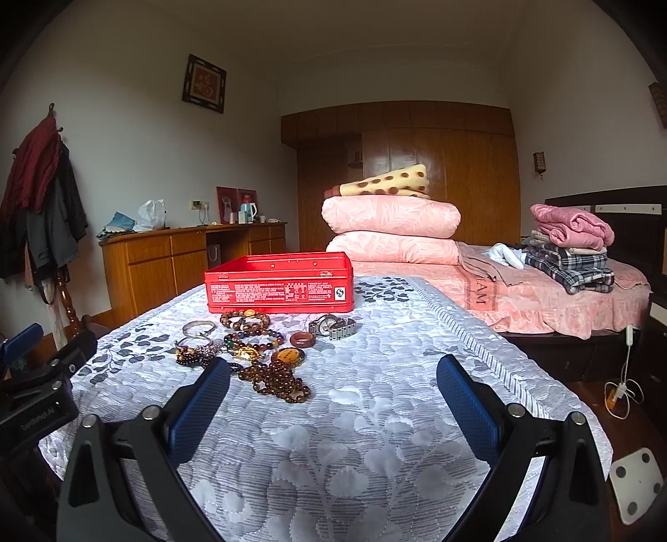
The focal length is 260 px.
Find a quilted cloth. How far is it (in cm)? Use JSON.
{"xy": [376, 460], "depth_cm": 12.5}
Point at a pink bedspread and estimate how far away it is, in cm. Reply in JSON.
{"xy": [536, 305], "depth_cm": 76.7}
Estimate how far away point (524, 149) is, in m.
2.381
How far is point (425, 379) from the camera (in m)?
0.207
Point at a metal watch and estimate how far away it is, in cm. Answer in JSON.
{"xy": [329, 326], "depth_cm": 31.7}
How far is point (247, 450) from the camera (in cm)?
13.1
